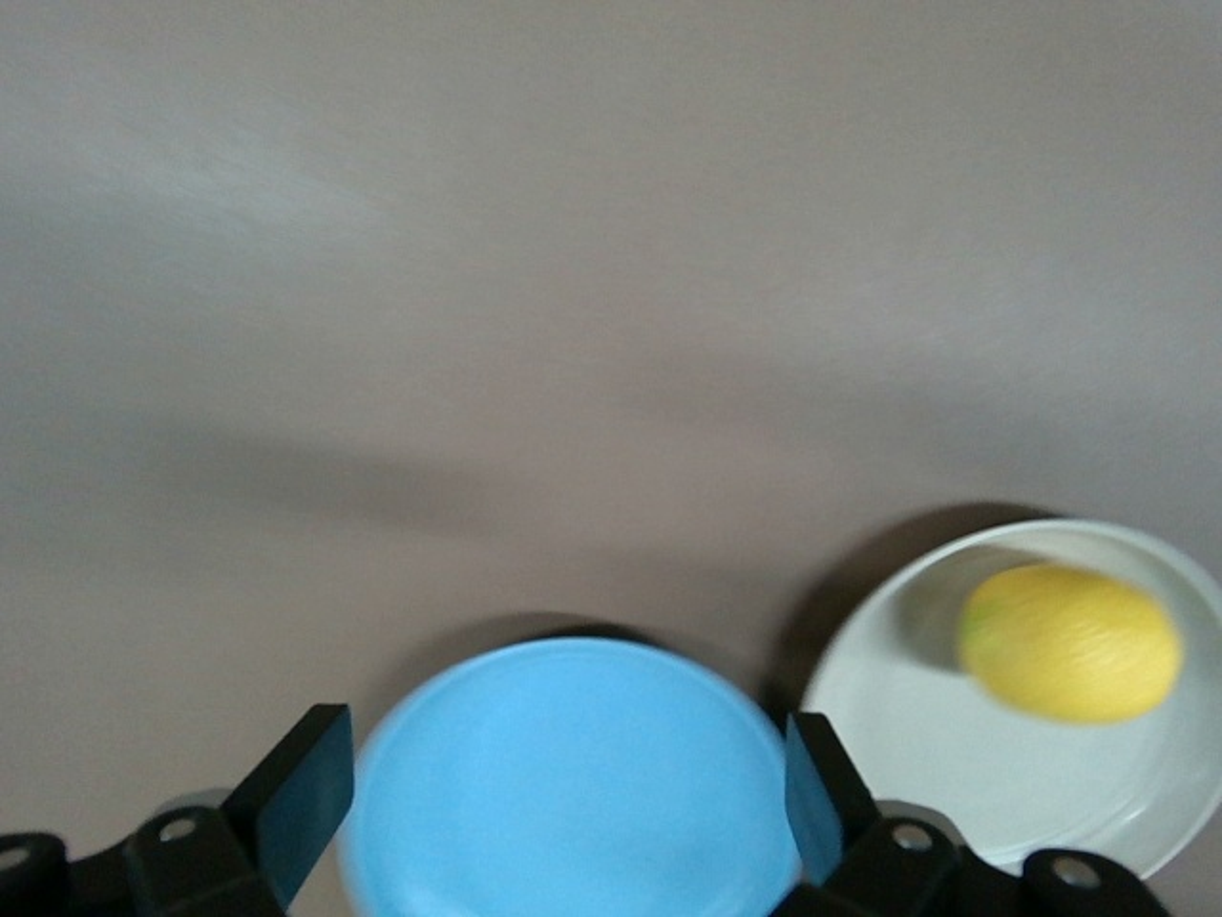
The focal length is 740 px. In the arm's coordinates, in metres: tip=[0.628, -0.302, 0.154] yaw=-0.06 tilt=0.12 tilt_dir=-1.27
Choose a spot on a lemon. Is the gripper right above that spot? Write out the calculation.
Lemon: pixel (1070, 640)
Going straight down, the gripper lands at: (577, 541)
Error right in the picture ≈ 0.179 m
Error up in the picture ≈ -0.025 m
Picture right, in the arm's axes = (cos(yaw), sin(yaw)) = (cos(-0.06), sin(-0.06)) = (0.998, -0.060)
Picture up, in the arm's axes = (-sin(yaw), cos(yaw)) = (0.060, 0.998)
Move = error right × picture right + error up × picture up = 0.179 × (0.998, -0.060) + (-0.025) × (0.060, 0.998) = (0.177, -0.036) m
New position = tip + move = (0.628, -0.302) + (0.177, -0.036) = (0.805, -0.338) m
Distance to move = √(0.177² + (-0.036)²) = 0.181 m
Lined up (within 0.02 m)? 0.181 ≥ 0.02, so no
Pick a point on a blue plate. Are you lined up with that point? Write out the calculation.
Blue plate: pixel (573, 784)
Going straight down, the gripper lands at: (577, 541)
Error right in the picture ≈ -0.005 m
Error up in the picture ≈ -0.113 m
Picture right, in the arm's axes = (cos(yaw), sin(yaw)) = (cos(-0.06), sin(-0.06)) = (0.998, -0.060)
Picture up, in the arm's axes = (-sin(yaw), cos(yaw)) = (0.060, 0.998)
Move = error right × picture right + error up × picture up = -0.005 × (0.998, -0.060) + (-0.113) × (0.060, 0.998) = (-0.012, -0.112) m
New position = tip + move = (0.628, -0.302) + (-0.012, -0.112) = (0.616, -0.414) m
Distance to move = √((-0.012)² + (-0.112)²) = 0.113 m
Lined up (within 0.02 m)? 0.113 ≥ 0.02, so no
